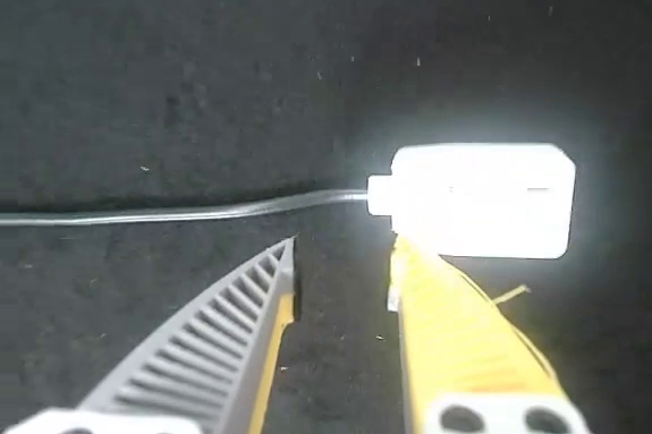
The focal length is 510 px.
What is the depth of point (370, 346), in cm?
17.8
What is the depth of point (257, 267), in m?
0.116
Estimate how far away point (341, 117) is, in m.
0.159
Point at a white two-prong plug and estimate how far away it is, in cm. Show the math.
Pixel: (482, 200)
Endpoints: (367, 198), (571, 202)
Apparent span = √((571 − 367)² + (202 − 198)²) = 204 px
True span ≈ 5.9 cm
Depth = focal length × true span / apparent span = 510 × 5.9 / 204 = 14.8 cm
